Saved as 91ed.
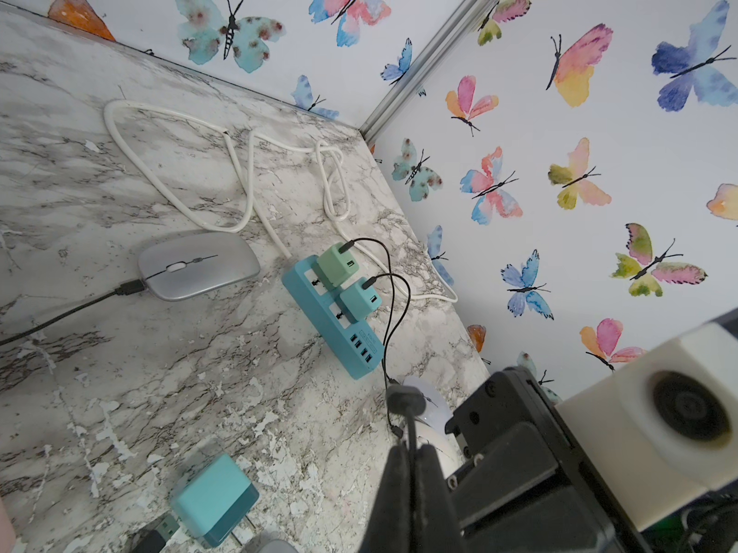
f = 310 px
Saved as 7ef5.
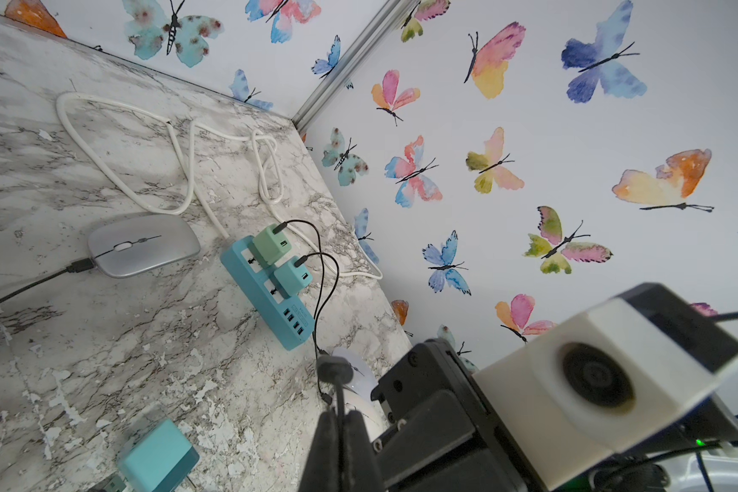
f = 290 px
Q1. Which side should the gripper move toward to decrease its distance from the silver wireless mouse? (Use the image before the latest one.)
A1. left

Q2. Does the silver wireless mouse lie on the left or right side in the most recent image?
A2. left

